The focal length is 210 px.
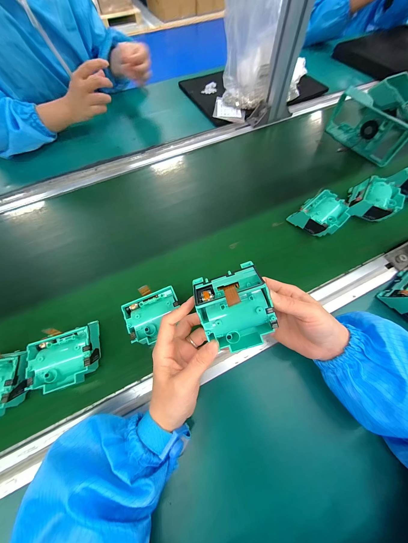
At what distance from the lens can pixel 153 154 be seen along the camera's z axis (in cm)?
48.6

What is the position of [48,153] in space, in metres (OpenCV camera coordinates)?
(-0.375, -0.285, 0.500)

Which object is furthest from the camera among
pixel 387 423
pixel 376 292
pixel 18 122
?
pixel 18 122

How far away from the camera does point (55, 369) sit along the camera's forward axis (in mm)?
255

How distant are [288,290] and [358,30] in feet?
4.085

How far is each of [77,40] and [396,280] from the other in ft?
2.823

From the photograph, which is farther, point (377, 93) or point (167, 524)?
point (377, 93)

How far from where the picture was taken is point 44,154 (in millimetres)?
497

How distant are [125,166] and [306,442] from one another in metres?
0.706

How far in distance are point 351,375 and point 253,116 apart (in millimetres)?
591

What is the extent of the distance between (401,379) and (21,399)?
1.404 ft

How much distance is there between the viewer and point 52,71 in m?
0.491

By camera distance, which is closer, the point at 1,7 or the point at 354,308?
the point at 354,308

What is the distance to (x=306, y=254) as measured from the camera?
38.5 cm

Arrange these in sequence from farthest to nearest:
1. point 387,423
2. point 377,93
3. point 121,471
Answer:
point 377,93, point 387,423, point 121,471

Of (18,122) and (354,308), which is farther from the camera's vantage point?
(18,122)

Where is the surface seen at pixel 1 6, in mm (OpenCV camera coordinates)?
(-392, -514, 403)

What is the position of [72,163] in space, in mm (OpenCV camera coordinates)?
(-312, -257, 493)

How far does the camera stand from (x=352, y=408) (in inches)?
8.95

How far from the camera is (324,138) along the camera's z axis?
0.497 m

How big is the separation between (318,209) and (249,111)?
1.204ft

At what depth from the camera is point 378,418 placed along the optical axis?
20.4 centimetres

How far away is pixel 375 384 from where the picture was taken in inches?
8.10
